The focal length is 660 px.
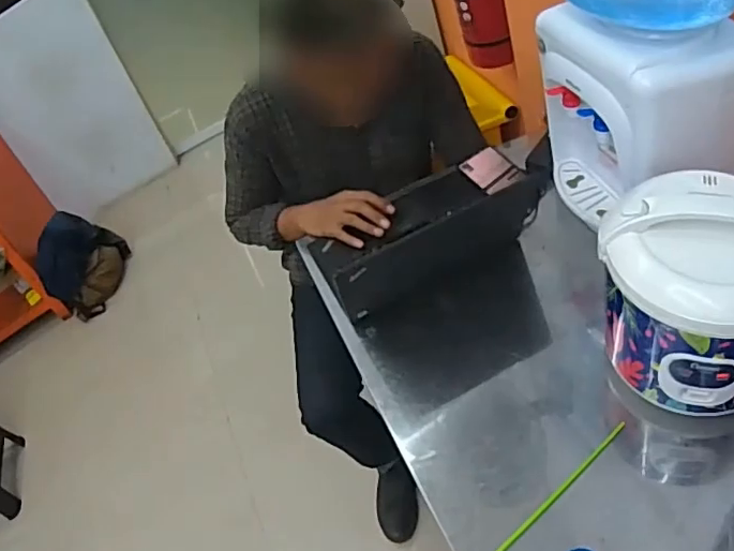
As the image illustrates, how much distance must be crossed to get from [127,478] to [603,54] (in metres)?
1.76

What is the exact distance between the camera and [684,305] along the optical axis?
0.64m

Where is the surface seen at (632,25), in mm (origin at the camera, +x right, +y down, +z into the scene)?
(330, -345, 770)

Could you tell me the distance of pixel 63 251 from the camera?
238.4 cm

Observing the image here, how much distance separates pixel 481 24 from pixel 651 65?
2.644 feet

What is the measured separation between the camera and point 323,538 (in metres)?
1.63

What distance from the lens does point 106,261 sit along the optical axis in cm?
246.2

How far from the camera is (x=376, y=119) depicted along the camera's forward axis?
1.25 metres

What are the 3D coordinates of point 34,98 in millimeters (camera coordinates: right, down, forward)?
(-1341, -782, 2372)

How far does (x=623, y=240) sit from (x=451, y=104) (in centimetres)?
68.2

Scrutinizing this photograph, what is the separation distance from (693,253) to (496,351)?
34.8cm

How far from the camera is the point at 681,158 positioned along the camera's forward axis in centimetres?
80.7

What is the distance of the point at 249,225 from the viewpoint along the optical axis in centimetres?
130.7

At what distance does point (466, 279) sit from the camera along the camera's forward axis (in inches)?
36.53

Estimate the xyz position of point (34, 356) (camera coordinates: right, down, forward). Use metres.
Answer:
(-1.415, 0.273, 2.526)

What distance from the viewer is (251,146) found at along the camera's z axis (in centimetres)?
120.6
